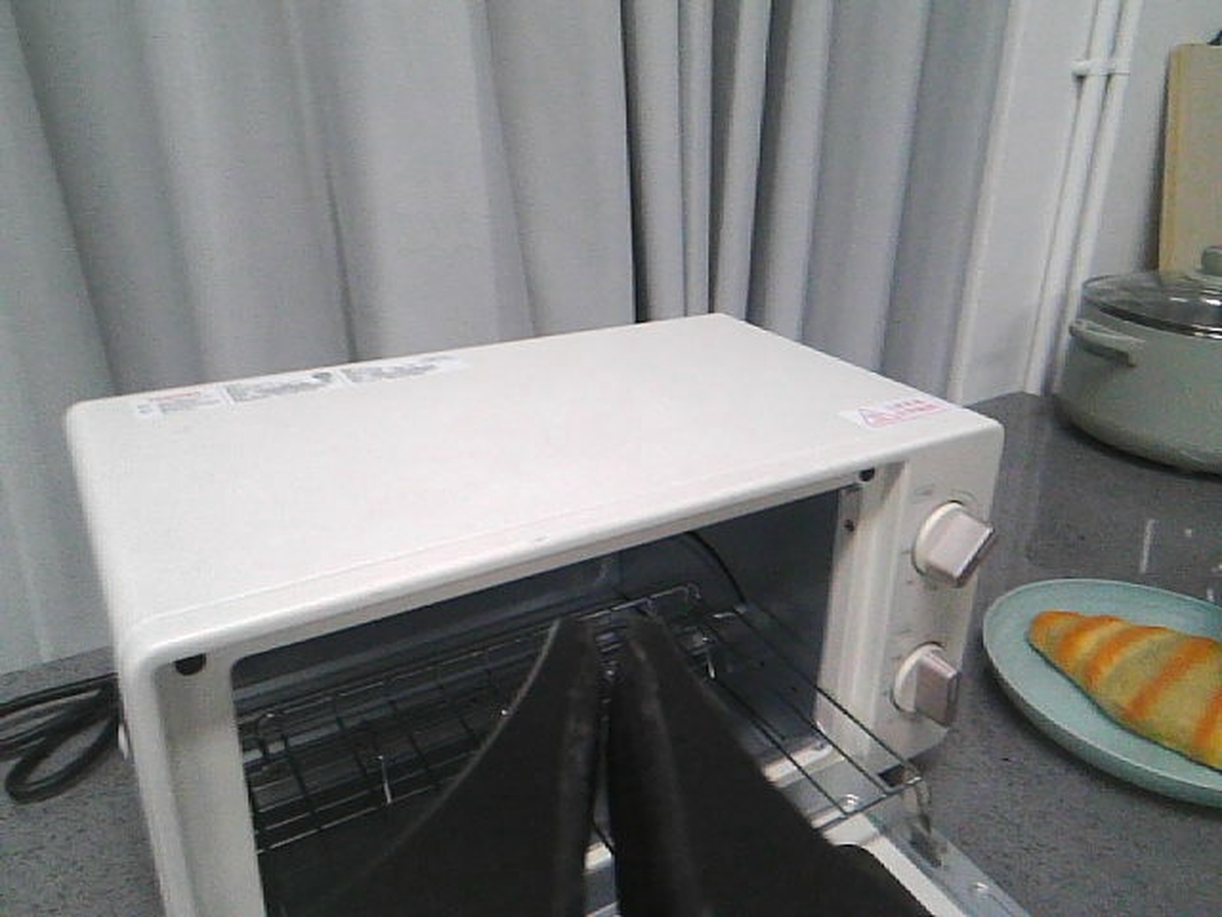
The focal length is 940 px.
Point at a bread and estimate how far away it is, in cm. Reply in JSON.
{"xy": [1156, 677], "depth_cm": 51.5}
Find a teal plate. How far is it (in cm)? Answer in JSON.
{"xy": [1045, 696], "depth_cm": 54.8}
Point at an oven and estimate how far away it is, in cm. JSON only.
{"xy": [350, 554], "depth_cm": 29.3}
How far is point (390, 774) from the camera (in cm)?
45.8
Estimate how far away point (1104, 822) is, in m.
0.462
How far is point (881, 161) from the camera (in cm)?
81.5
